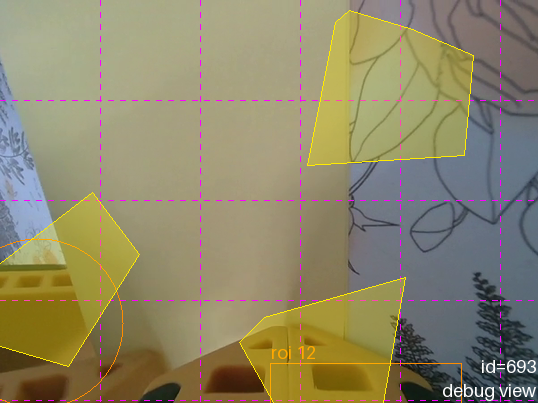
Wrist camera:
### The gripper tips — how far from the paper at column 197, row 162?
5 centimetres

